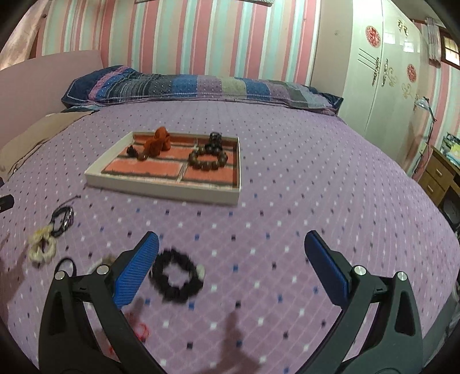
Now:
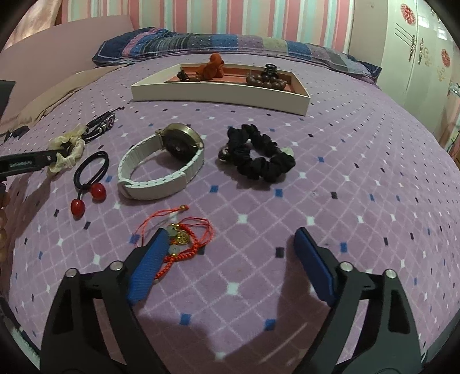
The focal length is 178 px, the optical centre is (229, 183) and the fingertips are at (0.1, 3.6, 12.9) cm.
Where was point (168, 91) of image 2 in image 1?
[115, 184]
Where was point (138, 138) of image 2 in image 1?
[94, 245]
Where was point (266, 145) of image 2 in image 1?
[185, 263]
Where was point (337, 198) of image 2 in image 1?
[240, 306]
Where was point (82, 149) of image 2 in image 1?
[54, 248]
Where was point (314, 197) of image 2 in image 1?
[221, 306]
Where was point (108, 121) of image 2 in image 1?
[68, 219]
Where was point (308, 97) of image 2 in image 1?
[237, 188]
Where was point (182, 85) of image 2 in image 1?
[125, 180]
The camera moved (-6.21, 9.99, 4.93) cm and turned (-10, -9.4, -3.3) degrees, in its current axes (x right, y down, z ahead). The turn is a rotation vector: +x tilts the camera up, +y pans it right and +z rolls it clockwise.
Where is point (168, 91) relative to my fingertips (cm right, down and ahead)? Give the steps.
Same point in image 1: (115, 184)
Lens distortion: too large to triangulate
Depth ≈ 27.4 cm
Right of the camera ≈ -10.9 cm
Down from the camera ≈ -16.3 cm
From the fingertips = (right, down, depth) - fingertips = (-10.9, -16.3, 27.4) - (0.1, 3.6, 12.9) = (-11.0, -19.9, 14.5) cm
Between the fingers? no
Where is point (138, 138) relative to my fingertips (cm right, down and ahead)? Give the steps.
Same point in image 1: (94, 245)
Lens distortion: too large to triangulate
Depth ≈ 19.4 cm
Right of the camera ≈ -11.2 cm
Down from the camera ≈ -5.5 cm
From the fingertips = (right, down, depth) - fingertips = (-11.2, -5.5, 19.4) - (0.1, 3.6, 12.9) = (-11.3, -9.1, 6.5) cm
Between the fingers? no
